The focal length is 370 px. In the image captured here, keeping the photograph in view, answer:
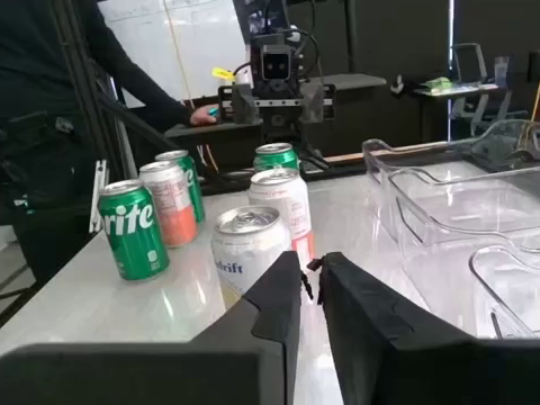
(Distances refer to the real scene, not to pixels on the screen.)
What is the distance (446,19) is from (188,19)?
1.905m

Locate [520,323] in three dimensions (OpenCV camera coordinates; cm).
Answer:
(20.9, 10.1, 29.9)

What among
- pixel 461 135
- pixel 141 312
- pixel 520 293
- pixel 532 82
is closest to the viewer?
pixel 520 293

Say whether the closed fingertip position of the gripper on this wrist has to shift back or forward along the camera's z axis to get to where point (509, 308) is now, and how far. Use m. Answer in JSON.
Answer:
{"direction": "forward", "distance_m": 0.207}

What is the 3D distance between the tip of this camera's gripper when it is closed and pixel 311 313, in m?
0.278

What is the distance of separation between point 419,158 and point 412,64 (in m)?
2.263

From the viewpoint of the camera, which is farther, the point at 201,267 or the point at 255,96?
the point at 255,96

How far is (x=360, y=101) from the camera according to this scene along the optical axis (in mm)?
1220

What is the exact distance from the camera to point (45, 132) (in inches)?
30.82

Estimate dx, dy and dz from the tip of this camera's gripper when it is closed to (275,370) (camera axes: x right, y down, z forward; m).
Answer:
(-0.013, 0.003, -0.061)

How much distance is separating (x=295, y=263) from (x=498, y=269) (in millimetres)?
383

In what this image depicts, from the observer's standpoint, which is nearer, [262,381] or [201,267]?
[262,381]

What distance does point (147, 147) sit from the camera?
2.651 feet

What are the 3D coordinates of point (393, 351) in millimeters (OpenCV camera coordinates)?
(19, 24, 57)

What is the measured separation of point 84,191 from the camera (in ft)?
2.865

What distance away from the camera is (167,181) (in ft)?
1.702

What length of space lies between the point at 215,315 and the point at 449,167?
1.832 ft

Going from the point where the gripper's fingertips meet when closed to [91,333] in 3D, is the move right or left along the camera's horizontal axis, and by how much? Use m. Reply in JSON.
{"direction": "left", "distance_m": 0.203}

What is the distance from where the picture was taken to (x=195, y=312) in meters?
0.403

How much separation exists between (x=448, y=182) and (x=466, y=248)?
0.194m

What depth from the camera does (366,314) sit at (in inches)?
2.68

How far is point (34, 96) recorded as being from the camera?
0.787 metres

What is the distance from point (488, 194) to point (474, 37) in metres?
2.565

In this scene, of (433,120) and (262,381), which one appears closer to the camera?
(262,381)

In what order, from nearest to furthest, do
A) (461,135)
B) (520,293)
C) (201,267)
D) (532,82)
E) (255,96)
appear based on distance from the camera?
(520,293) → (201,267) → (255,96) → (532,82) → (461,135)

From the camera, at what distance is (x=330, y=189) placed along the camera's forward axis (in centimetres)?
70.1

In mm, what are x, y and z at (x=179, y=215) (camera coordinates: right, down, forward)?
(-131, 19, 538)
